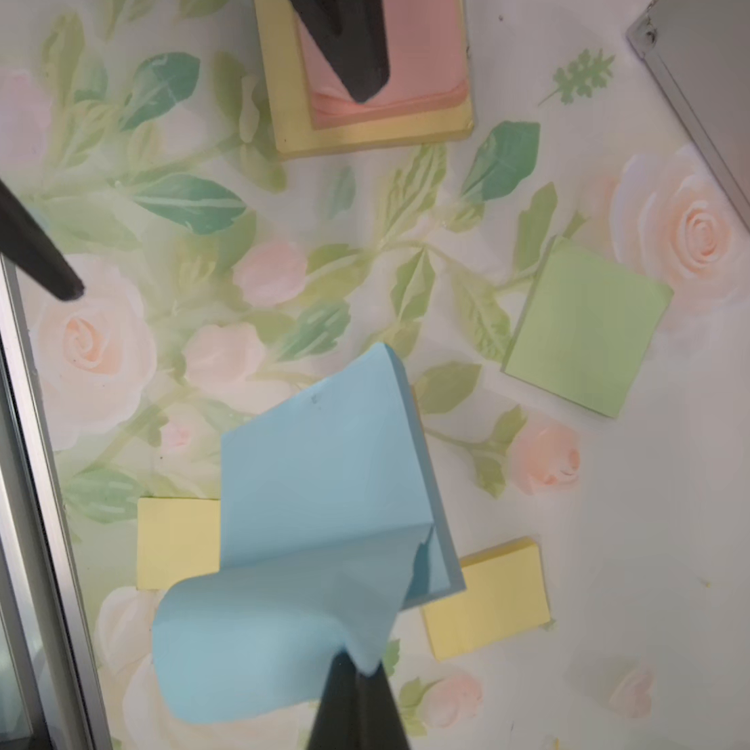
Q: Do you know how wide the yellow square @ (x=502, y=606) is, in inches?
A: Best guess: 3.1 inches.
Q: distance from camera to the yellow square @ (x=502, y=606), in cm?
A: About 28.8 centimetres.
